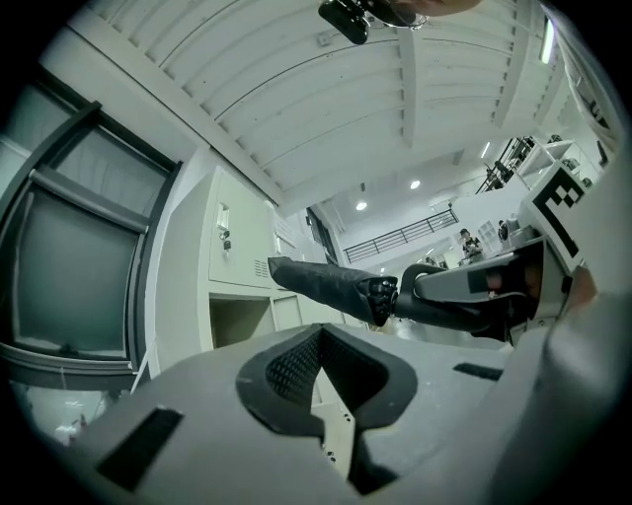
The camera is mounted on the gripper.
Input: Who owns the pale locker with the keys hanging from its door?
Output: The photo can't tell.
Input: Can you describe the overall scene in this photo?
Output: A wide-angle view shows a bright indoor space with a white ribbed ceiling, a dark-framed window on the left and pale lockers beside it. A dark, elongated folded object stretches across the middle, with a gripper's dark textured pads in the foreground. In the background there is a railing on an upper level and some people on the right.
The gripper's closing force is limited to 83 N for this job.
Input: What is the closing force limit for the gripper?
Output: 83 N.
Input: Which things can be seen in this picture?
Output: Pale lockers with keys, a dark-framed window, a dark folded object, a gripper, a railing, ceiling lights, a black-and-white marker and people in the background.
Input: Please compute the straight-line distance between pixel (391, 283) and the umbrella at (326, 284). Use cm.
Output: 9.2
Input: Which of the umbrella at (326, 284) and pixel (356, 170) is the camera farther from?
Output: pixel (356, 170)
